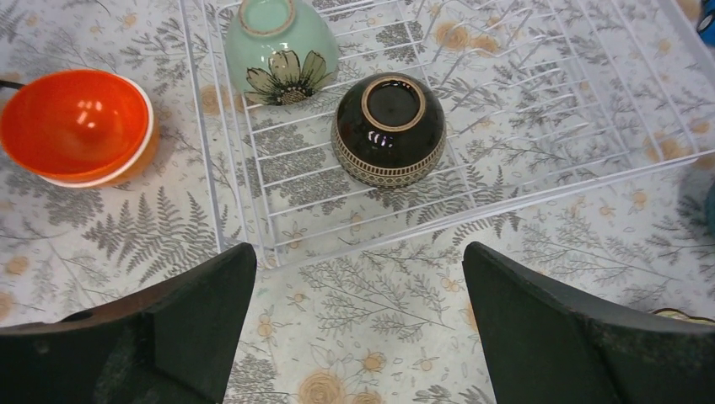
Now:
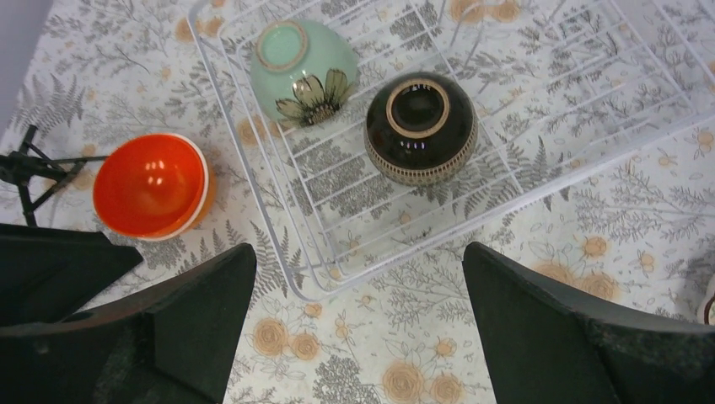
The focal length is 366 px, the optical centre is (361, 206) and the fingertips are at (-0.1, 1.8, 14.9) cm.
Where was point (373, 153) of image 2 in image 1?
[338, 142]
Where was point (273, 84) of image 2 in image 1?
[249, 49]
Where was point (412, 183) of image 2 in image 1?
[372, 182]
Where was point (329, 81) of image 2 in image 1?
[308, 62]
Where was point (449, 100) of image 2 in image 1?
[426, 104]
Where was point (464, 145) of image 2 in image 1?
[430, 153]
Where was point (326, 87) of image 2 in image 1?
[303, 69]
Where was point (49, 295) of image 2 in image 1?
out of view
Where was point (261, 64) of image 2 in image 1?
[241, 25]
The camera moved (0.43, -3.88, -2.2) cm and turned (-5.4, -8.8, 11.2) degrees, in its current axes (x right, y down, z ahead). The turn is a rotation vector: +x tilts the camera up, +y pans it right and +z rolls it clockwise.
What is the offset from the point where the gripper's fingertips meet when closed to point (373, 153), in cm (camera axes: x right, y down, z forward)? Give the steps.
Same point in image 1: (338, 142)
Lens distortion: small
Without the rotation = (338, 142) rotated by (5.4, 8.8, -11.2) degrees = (378, 106)
Parallax in y = 106 - 153 = -47 px
Pixels from centre = 106 - 206 = -100 px
Depth = (focal length · move down - pixels from centre · move ahead) / parallax = (366 · (-3.88) - (-100) · (-2.2)) / (-47) = (-1420.08 - 220) / (-47) = -1640.08 / (-47) = 34.9 cm
Right of the camera = (x - centre x) · depth / focal length = (373 - 361) · 34.9 / 366 = 1.1 cm
Down from the camera = (y - centre y) · depth / focal length = (153 - 206) · 34.9 / 366 = -5.1 cm
From the fingertips = (right, down, depth) - fingertips = (1.1, -5.1, 34.9) - (-0.1, 1.8, 14.9) = (1.2, -6.9, 20.0) cm
Between the fingers? no
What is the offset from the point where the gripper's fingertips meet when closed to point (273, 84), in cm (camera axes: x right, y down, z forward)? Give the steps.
Same point in image 1: (249, 49)
Lens distortion: small
Without the rotation = (249, 49) rotated by (5.4, 8.8, -11.2) degrees = (273, 34)
Parallax in y = 34 - 84 = -50 px
Pixels from centre = 34 - 206 = -172 px
Depth = (focal length · move down - pixels from centre · move ahead) / parallax = (366 · (-3.88) - (-172) · (-2.2)) / (-50) = (-1420.08 - 378.4) / (-50) = -1798.48 / (-50) = 36.0 cm
Right of the camera = (x - centre x) · depth / focal length = (273 - 361) · 36.0 / 366 = -8.7 cm
Down from the camera = (y - centre y) · depth / focal length = (84 - 206) · 36.0 / 366 = -12.0 cm
From the fingertips = (right, down, depth) - fingertips = (-8.7, -12.0, 36.0) - (-0.1, 1.8, 14.9) = (-8.6, -13.8, 21.1) cm
Between the fingers? no
